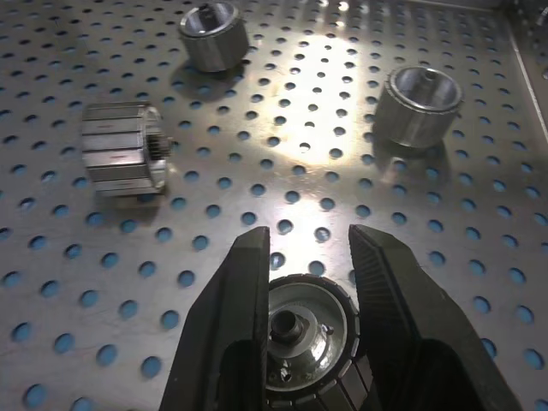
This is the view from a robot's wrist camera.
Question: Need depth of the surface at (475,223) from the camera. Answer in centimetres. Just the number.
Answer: 14.6

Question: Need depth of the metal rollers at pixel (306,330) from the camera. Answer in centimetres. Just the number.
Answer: 9.8

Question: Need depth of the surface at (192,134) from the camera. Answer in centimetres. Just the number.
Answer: 17.3

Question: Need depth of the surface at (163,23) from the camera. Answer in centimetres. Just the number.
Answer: 23.2

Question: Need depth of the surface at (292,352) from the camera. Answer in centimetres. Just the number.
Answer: 9.5

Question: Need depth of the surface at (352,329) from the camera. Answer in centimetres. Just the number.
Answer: 9.7

